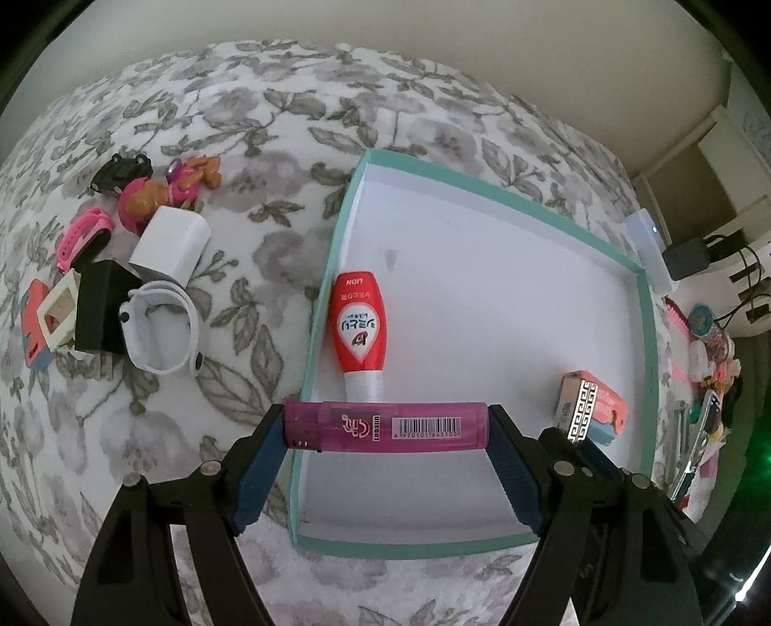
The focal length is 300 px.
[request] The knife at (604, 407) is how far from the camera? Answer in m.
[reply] 0.169
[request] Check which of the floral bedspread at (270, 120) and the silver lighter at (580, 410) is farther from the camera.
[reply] floral bedspread
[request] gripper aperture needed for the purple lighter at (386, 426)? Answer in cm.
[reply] 1.9
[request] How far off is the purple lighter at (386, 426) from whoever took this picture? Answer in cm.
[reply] 10.6
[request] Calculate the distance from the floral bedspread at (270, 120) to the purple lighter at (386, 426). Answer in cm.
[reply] 25.8
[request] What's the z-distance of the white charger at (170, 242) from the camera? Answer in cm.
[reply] 13.4
